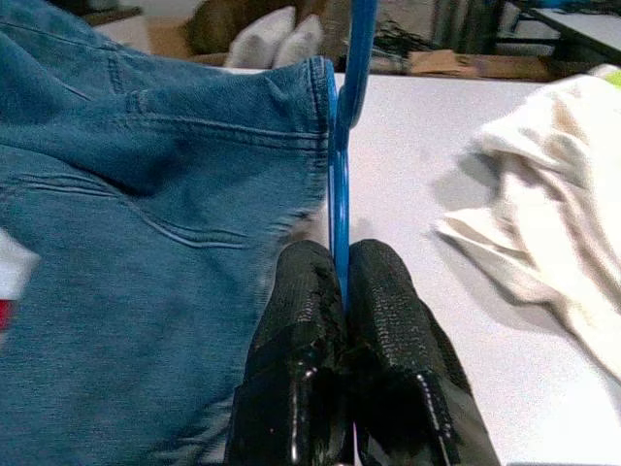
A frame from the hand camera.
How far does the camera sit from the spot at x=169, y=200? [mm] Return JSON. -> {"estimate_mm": 215}
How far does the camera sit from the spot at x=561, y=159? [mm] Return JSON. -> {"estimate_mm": 233}
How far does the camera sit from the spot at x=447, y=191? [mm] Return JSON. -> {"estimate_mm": 274}
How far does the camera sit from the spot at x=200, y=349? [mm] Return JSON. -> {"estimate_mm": 157}
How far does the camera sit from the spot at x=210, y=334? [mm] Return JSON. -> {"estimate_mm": 163}
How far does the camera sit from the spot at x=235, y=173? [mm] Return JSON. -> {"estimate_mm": 208}
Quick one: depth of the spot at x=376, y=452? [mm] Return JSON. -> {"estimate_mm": 63}
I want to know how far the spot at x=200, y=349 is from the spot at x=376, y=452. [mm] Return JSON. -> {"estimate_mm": 110}
